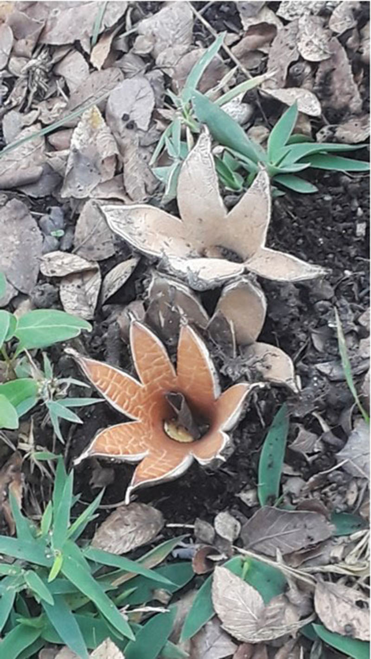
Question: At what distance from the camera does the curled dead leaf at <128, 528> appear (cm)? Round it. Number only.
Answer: 52

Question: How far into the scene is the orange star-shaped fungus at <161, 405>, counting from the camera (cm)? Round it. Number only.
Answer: 53

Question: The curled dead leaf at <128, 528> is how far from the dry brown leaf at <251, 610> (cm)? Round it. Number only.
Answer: 7

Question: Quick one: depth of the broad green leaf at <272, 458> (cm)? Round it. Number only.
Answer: 52

